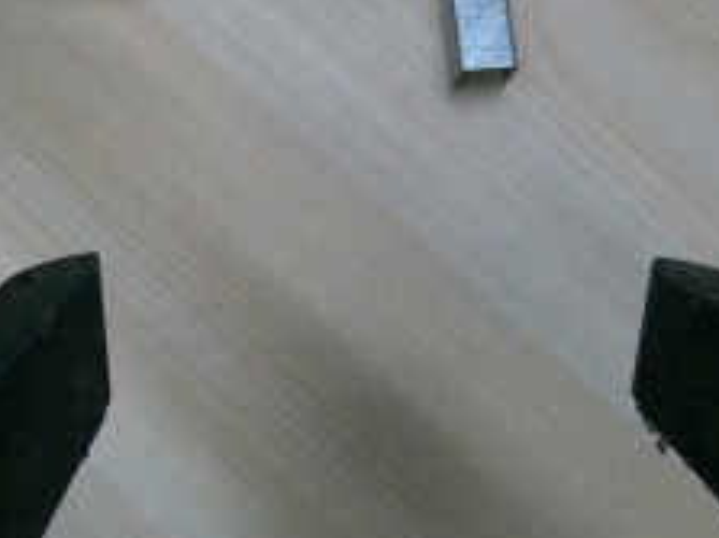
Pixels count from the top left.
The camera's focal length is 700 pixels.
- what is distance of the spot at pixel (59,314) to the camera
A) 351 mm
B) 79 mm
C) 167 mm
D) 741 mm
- B
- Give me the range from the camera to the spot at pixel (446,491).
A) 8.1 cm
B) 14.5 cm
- B
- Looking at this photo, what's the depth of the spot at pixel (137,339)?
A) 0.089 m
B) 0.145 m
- B
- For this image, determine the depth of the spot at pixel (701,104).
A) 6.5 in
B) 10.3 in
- A
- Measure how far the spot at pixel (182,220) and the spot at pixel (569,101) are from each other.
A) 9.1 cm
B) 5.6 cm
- A
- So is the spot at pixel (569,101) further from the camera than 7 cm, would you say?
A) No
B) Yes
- B
